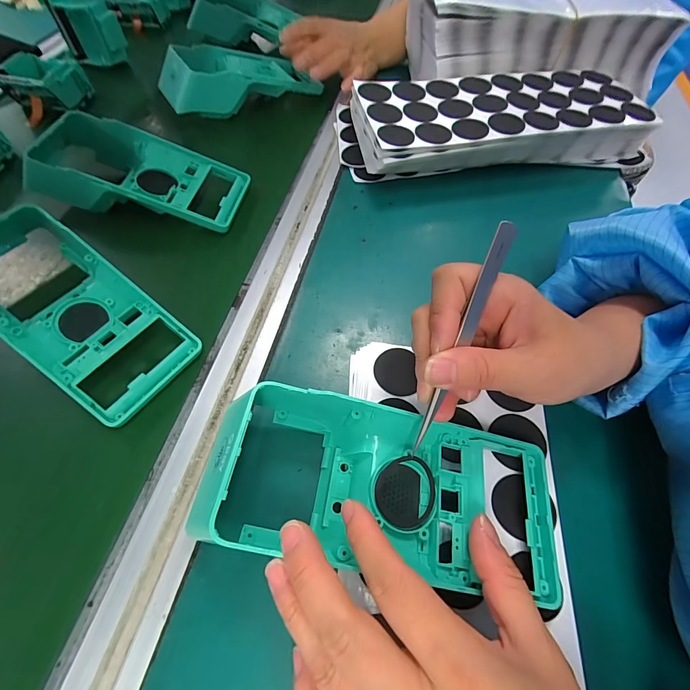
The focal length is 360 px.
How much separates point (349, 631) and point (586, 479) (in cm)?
18.3

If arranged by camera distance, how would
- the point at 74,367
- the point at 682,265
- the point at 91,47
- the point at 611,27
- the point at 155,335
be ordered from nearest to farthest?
the point at 682,265 → the point at 74,367 → the point at 155,335 → the point at 611,27 → the point at 91,47

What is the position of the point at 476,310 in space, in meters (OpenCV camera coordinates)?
(0.065, -0.017, 0.178)

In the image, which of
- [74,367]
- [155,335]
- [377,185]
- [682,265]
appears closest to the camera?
[682,265]

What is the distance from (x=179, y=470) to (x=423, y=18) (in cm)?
53.0

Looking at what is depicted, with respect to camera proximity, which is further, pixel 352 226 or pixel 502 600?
pixel 352 226

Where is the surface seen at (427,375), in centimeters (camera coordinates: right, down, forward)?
(3.9, 1.5, 17.1)

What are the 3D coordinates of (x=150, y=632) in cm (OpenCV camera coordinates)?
(-9.8, 14.5, 18.3)

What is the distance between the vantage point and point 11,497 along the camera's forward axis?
403 mm

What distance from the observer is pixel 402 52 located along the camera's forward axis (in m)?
0.525

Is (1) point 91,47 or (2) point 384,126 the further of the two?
(1) point 91,47

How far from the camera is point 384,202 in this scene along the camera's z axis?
1.186ft

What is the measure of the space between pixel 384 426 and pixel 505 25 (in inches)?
18.24

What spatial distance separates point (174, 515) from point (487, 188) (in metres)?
0.402

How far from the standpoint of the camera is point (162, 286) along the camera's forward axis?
321 millimetres

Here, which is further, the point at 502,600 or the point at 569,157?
the point at 569,157

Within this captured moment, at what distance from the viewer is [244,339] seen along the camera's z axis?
27.2cm

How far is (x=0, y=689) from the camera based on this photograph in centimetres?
31.6

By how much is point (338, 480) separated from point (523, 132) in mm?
360

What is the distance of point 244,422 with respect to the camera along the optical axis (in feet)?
0.607

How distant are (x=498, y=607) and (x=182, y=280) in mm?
318

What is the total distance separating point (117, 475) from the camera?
1.470 feet

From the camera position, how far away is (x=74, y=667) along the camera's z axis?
7.01 inches
